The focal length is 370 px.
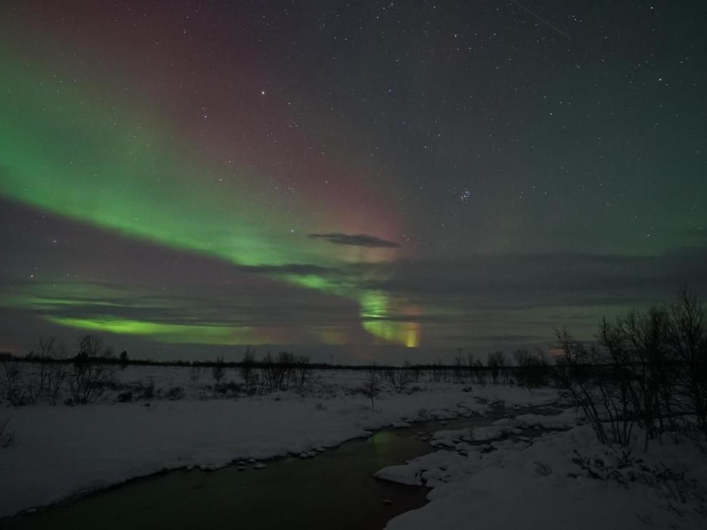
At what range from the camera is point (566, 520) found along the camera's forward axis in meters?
8.03

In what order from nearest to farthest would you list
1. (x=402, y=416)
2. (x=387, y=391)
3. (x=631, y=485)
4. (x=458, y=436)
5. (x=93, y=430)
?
1. (x=631, y=485)
2. (x=93, y=430)
3. (x=458, y=436)
4. (x=402, y=416)
5. (x=387, y=391)

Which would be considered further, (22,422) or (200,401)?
(200,401)

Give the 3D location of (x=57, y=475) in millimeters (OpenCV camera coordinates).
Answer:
(-9949, 7118, 11928)

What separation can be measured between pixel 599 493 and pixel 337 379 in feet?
216

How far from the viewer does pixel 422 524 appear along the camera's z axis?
8.86 m

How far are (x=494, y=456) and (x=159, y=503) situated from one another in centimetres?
1234

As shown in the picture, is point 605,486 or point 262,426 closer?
point 605,486

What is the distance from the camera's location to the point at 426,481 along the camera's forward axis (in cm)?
1333

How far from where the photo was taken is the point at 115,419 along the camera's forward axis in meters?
20.8

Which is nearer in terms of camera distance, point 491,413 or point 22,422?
point 22,422

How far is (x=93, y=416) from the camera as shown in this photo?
2139 centimetres

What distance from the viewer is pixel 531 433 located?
22881 millimetres

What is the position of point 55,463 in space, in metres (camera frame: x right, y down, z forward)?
(-10.82, 7.23, 12.87)

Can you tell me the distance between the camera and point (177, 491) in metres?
12.3

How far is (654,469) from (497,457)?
535 cm

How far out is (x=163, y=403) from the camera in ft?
89.9

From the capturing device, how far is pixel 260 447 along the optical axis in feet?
59.7

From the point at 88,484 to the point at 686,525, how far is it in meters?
16.2

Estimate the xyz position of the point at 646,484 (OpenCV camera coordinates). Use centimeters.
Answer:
(745, 564, 980)

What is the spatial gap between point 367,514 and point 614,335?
1144 centimetres

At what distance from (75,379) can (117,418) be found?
2317cm

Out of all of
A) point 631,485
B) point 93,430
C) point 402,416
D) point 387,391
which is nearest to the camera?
point 631,485
